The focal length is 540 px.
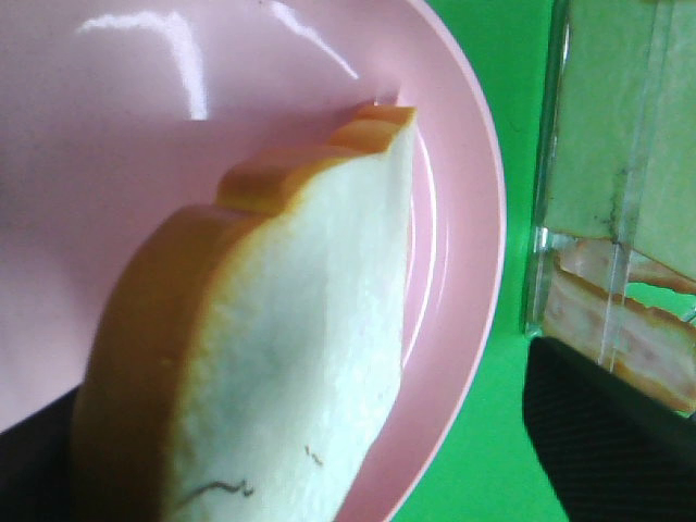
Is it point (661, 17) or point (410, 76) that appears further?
point (661, 17)

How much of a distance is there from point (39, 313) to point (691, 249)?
22.3 cm

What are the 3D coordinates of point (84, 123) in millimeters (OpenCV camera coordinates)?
(-60, -26, 124)

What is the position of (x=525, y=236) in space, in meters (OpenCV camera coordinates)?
(0.092, 0.000, 0.274)

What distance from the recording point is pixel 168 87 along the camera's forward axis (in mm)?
133

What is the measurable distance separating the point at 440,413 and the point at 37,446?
167 millimetres

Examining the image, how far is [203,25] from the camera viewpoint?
133 millimetres

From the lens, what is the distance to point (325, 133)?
16.4cm

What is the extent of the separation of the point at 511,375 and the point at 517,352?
14 millimetres

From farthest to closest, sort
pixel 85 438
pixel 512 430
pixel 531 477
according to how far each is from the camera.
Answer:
pixel 531 477
pixel 512 430
pixel 85 438

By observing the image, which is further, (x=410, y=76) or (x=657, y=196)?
(x=657, y=196)

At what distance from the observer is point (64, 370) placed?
139 millimetres

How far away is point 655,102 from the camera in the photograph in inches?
8.33

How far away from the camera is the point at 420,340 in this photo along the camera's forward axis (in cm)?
22.2

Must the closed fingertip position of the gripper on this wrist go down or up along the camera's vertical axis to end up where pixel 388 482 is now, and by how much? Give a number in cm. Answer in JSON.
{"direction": "down", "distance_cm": 6.4}

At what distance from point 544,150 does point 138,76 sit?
19.5cm

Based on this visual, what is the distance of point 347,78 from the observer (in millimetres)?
162

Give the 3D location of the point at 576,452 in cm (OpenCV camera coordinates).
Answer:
(4.2, 3.9, 9.9)

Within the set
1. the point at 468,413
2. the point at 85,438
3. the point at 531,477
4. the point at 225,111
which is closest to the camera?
the point at 85,438

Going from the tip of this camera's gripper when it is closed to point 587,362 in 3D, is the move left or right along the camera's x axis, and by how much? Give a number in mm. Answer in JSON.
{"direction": "right", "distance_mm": 47}

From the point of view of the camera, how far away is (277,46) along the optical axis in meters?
0.15

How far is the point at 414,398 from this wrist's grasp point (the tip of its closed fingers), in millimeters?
110

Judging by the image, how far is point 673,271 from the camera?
0.22m

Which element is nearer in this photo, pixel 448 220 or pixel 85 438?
pixel 85 438

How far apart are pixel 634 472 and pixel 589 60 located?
19.8 centimetres

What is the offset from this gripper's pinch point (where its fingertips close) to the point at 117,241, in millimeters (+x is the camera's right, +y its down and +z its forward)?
(-58, -31, 18)

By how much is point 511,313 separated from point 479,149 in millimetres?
130
